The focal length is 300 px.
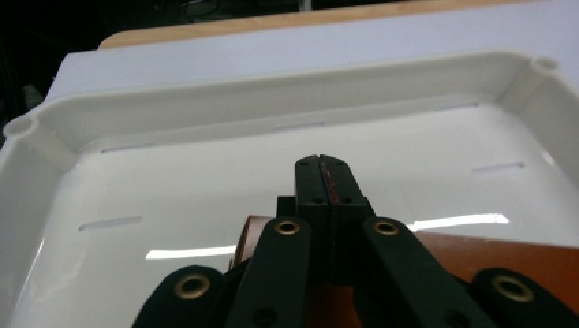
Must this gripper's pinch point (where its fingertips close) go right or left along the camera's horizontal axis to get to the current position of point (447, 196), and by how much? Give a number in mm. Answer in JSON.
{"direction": "right", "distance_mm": 82}

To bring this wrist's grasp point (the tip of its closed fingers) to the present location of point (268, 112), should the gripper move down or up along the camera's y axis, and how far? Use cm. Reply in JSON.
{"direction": "up", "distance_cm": 4.2}

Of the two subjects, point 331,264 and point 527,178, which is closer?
point 331,264

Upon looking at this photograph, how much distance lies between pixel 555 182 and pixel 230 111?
20.2 cm

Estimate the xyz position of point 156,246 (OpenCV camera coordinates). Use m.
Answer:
(-0.071, 0.044, 0.158)

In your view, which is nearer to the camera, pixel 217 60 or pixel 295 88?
pixel 295 88

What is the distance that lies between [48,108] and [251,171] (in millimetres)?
122

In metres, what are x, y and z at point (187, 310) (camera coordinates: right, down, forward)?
(-0.018, 0.026, 0.052)

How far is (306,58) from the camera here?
251 mm

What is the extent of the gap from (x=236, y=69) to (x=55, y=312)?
19.4 centimetres

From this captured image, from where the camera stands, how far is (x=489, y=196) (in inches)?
6.70

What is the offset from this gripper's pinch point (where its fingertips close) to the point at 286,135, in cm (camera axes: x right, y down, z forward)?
(-1.2, -2.6, 8.6)

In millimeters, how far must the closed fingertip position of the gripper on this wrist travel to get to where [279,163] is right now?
75

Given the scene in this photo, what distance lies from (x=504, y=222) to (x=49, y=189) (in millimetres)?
259

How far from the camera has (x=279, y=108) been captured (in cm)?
20.0

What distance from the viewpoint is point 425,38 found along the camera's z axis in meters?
0.263

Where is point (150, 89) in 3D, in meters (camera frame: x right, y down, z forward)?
(-0.083, -0.045, 0.177)

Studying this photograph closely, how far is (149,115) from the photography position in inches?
7.40

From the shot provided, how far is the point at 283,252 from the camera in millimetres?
62

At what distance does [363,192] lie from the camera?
0.174m

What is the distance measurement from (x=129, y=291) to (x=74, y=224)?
0.182 feet

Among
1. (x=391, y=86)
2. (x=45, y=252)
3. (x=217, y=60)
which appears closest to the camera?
(x=45, y=252)

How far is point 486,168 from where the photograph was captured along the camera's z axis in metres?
0.180

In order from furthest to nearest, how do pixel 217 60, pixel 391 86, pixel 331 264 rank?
1. pixel 217 60
2. pixel 391 86
3. pixel 331 264

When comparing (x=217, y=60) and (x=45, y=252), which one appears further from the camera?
(x=217, y=60)

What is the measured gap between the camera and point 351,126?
203 millimetres

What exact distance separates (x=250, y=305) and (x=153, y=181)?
153 millimetres
